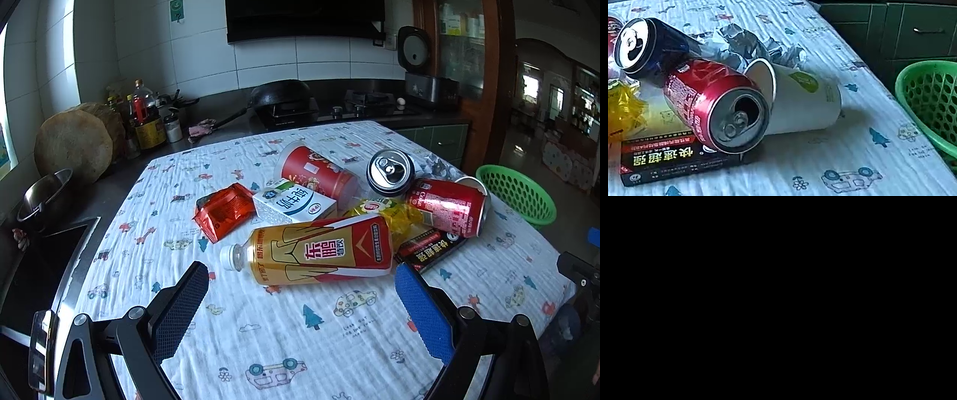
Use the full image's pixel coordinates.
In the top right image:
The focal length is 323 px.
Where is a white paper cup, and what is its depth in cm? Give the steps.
Position in the image: (802, 96)
Endpoints: (790, 68), (797, 132)
Size in the image = sqrt((797 - 790)**2 + (132 - 68)**2) = 64 px
True size ~ 5.9 cm
Distance from the camera = focal length * true size / size in the image = 323 * 5.9 / 64 = 29.8 cm
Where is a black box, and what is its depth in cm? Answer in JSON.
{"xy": [671, 161], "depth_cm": 26.7}
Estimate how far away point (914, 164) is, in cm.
29.6
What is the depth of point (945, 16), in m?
1.001
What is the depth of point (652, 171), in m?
0.262
